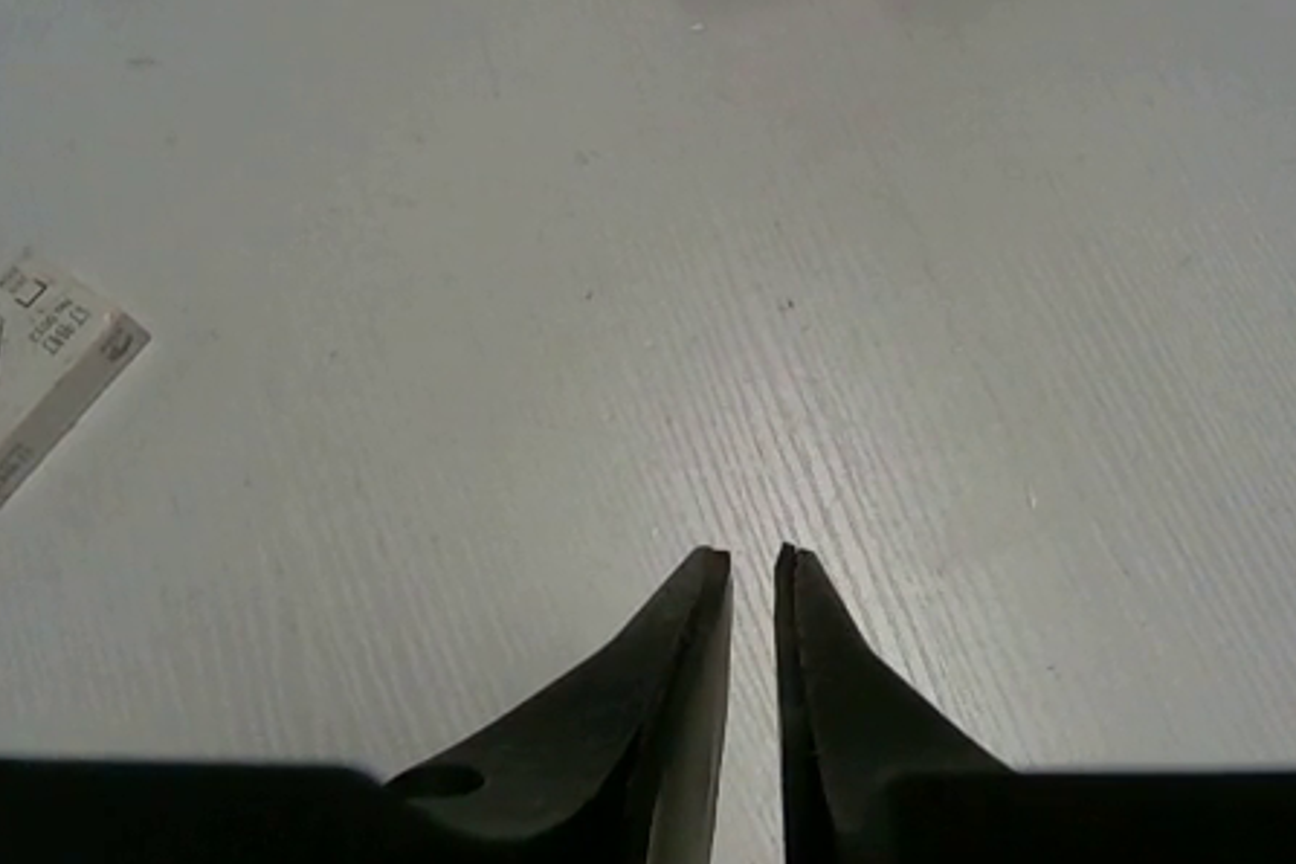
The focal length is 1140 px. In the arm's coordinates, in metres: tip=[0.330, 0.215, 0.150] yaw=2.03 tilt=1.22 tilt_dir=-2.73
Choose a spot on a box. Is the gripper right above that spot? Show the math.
Box: pixel (10, 378)
Spot straight below the gripper: (702, 697)
Gap right in the image ≈ -0.167 m
Gap up in the image ≈ 0.067 m
Image right, in the arm's axes = (cos(yaw), sin(yaw)) = (cos(2.03), sin(2.03)) = (-0.443, 0.896)
Image up, in the arm's axes = (-sin(yaw), cos(yaw)) = (-0.896, -0.443)
Move = gap right · image right + gap up · image up = -0.167 · (-0.443, 0.896) + 0.067 · (-0.896, -0.443) = (0.014, -0.179) m
Target = tip + move = (0.330, 0.215) + (0.014, -0.179) = (0.344, 0.036) m
Distance to move = √(0.014² + (-0.179)²) = 0.180 m
Lined up (within 0.02 m)? 0.180 ≥ 0.02, so no
